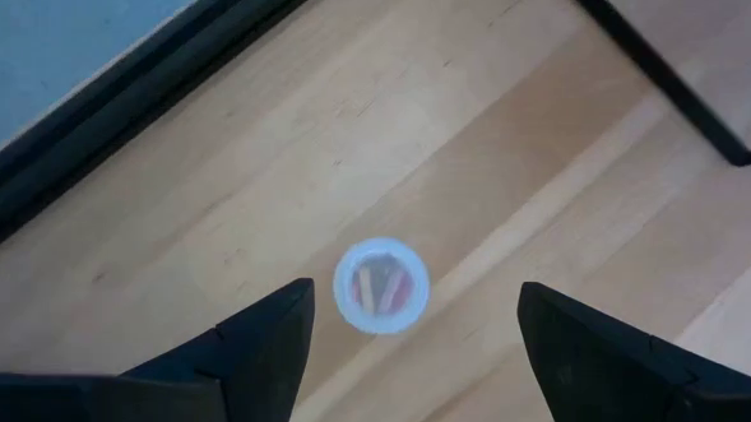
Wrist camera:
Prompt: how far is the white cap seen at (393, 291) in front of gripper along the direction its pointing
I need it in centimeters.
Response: approx. 2.6 cm

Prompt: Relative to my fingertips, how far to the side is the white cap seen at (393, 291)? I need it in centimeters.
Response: left by 0.6 cm

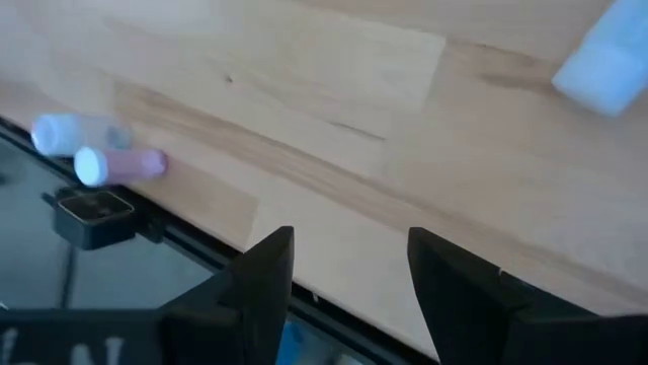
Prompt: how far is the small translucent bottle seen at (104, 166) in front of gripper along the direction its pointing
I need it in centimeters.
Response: approx. 12.6 cm

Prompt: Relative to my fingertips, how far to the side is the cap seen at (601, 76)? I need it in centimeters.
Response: right by 11.2 cm

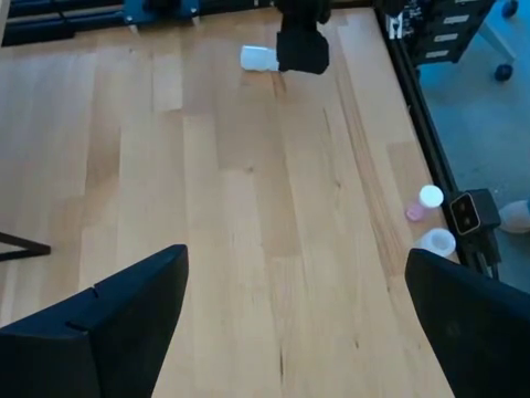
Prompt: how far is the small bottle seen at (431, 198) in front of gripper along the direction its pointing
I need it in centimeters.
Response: approx. 28.3 cm

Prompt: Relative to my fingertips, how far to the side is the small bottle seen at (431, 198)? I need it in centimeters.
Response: right by 17.5 cm

